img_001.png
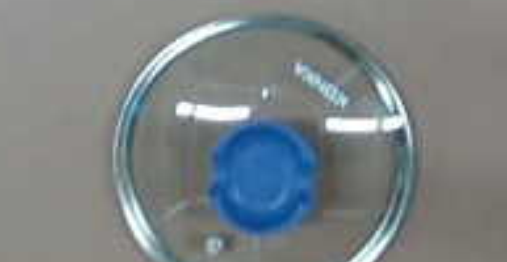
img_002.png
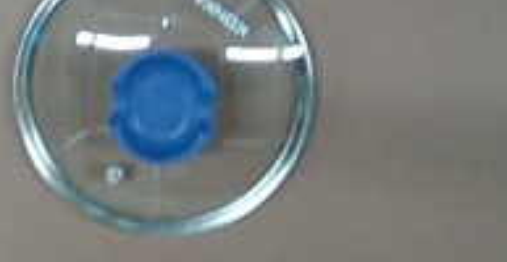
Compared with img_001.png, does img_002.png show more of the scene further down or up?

Down

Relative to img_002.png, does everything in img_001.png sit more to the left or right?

Right

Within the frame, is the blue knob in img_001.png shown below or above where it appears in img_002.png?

Below

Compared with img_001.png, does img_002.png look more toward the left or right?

Right

